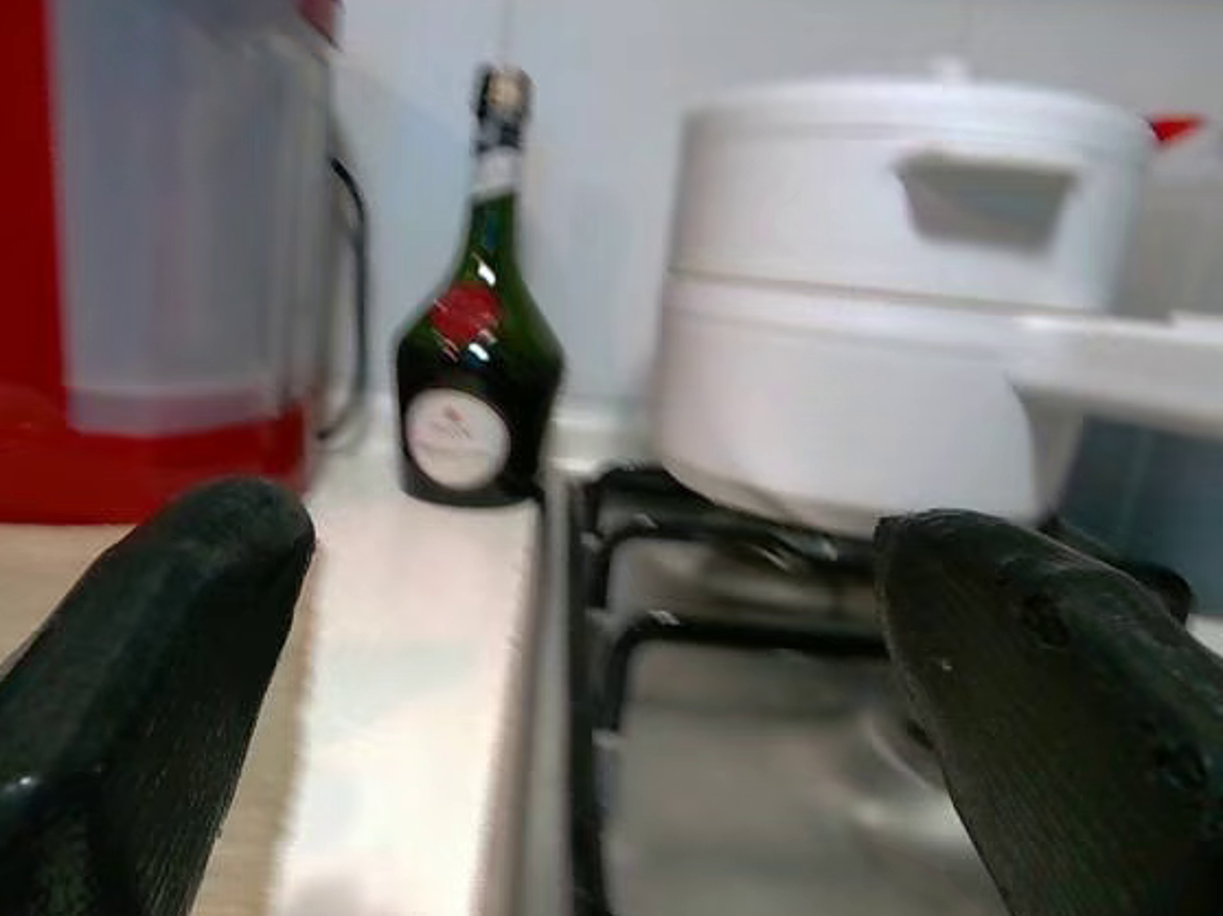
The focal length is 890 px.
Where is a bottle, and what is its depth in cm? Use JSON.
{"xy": [481, 362], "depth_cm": 47.7}
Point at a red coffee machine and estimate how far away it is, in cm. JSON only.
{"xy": [106, 95], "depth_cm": 34.8}
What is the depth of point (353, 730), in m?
0.26
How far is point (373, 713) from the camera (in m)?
0.27
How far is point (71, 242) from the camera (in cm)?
35.7
